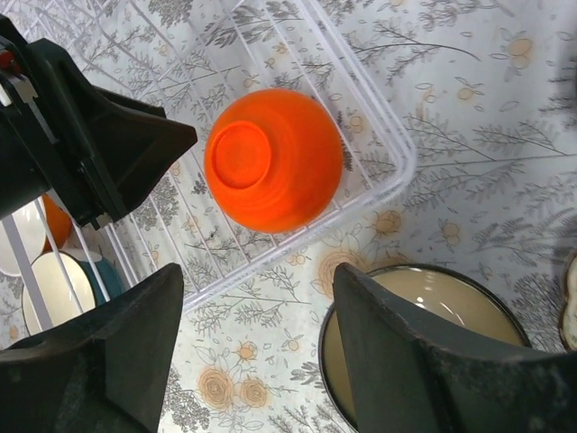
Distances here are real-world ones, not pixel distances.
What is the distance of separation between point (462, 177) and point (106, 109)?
0.782 ft

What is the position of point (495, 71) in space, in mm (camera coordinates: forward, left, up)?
(279, -142, 100)

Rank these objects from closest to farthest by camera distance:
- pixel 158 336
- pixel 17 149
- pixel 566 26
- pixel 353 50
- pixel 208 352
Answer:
pixel 158 336, pixel 17 149, pixel 566 26, pixel 353 50, pixel 208 352

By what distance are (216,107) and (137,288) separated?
283 mm

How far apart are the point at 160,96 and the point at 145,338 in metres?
0.343

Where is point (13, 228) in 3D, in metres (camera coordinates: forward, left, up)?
(0.414, 0.311, -0.014)

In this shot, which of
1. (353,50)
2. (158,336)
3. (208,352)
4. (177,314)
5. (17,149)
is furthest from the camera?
(208,352)

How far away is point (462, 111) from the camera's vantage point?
28.7 centimetres

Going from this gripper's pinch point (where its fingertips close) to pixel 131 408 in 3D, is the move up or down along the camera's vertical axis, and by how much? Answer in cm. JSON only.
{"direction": "down", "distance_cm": 2.4}

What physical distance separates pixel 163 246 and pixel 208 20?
0.225m

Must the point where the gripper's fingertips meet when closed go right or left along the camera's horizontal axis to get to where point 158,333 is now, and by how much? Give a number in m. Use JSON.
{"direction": "left", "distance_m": 0.025}

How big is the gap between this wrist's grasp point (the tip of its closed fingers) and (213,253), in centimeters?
23.0

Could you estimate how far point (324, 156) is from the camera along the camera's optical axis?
0.883 ft

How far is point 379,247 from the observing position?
31.2 centimetres

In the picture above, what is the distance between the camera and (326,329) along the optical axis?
262 millimetres

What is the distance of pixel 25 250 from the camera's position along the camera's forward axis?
400 millimetres

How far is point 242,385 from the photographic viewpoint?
0.361 m

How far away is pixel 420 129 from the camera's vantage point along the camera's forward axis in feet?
0.978

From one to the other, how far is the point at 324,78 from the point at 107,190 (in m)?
0.201

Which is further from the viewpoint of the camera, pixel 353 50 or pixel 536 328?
pixel 353 50

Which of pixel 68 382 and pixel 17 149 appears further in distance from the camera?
pixel 17 149

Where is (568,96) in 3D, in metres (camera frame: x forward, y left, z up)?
(0.264, -0.180, 0.078)

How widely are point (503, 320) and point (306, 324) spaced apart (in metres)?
0.157

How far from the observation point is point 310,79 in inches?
12.93

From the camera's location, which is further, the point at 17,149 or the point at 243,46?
the point at 243,46

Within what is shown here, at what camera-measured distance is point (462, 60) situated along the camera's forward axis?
28.7cm

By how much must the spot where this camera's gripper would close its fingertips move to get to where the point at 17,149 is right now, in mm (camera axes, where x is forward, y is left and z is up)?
(24, 115, 52)
